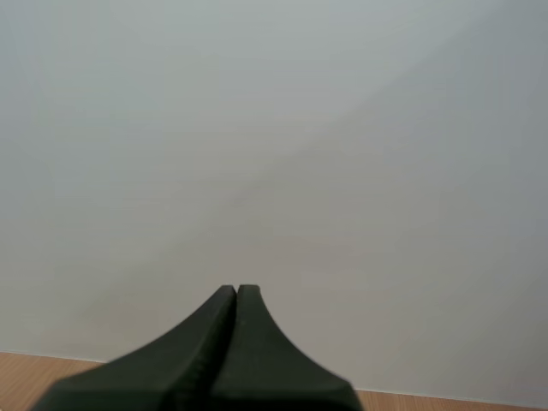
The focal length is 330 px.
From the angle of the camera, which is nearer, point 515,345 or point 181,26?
point 181,26

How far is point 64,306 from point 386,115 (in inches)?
17.63

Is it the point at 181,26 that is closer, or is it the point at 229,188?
the point at 181,26

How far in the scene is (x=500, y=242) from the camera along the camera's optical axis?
1.071 ft

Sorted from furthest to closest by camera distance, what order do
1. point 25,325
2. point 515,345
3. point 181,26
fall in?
point 25,325
point 515,345
point 181,26

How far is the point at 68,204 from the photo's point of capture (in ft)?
1.20

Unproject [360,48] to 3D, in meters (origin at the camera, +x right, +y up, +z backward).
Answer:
(0.070, 0.134, -0.276)

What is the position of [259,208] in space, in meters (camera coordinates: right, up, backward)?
(-0.018, 0.000, -0.343)

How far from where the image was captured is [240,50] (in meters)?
0.29

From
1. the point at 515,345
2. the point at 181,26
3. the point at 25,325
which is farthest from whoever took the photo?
the point at 25,325

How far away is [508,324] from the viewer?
14.21 inches

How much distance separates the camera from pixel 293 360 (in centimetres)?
6.4

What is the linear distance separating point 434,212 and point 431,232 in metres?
0.02

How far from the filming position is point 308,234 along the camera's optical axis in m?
0.35

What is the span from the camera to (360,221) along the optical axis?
335 mm

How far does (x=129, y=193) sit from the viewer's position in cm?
35.3

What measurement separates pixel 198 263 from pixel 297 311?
12.8cm

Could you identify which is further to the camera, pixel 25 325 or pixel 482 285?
pixel 25 325

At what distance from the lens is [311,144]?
1.022 feet

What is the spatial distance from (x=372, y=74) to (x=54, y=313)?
0.48 metres

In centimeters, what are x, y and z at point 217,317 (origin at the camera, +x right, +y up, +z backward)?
(-1.5, -2.8, -8.7)

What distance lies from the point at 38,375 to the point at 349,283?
0.41 meters

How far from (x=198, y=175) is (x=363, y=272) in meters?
0.20
